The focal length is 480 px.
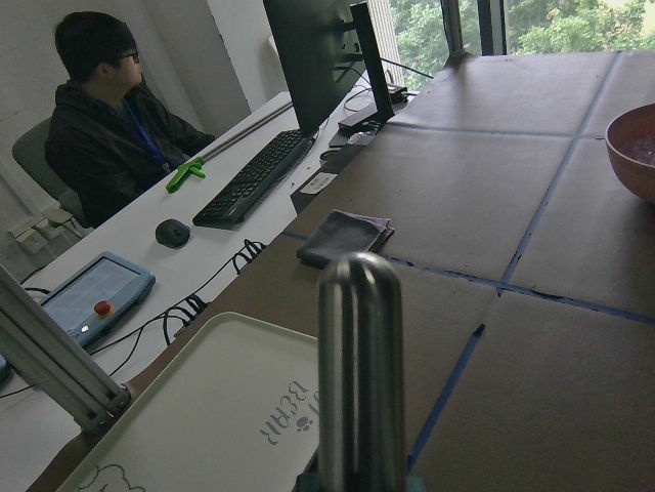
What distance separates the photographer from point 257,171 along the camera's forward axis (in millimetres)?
1212

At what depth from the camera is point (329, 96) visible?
43.96 inches

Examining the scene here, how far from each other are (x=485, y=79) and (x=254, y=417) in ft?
3.05

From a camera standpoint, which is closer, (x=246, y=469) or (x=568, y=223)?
(x=246, y=469)

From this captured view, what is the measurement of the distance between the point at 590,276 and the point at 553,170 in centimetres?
25.0

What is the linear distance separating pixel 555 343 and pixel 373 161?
538 millimetres

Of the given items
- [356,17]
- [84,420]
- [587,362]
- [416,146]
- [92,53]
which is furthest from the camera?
[92,53]

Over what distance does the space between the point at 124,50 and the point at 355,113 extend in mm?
717

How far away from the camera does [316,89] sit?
1.07 meters

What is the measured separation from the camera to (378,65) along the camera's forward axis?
3.732 feet

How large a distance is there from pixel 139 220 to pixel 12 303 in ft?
2.44

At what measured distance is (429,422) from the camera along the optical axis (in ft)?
1.66

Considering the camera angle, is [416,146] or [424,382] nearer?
[424,382]

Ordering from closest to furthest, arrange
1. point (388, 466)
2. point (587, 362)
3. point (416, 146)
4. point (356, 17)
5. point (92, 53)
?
point (388, 466) < point (587, 362) < point (416, 146) < point (356, 17) < point (92, 53)

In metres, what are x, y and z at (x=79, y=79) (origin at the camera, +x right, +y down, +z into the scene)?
(-0.745, -0.507, 1.422)

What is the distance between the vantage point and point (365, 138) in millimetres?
1127

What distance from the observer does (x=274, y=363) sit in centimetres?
62.6

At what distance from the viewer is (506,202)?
2.468 feet

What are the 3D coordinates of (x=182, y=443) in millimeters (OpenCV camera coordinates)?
(-174, 233, 569)

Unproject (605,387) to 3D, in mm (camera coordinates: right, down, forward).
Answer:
(283, 142, 485)

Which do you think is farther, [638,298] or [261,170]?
[261,170]

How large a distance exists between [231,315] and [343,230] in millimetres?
225

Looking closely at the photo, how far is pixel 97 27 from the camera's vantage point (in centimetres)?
136.4
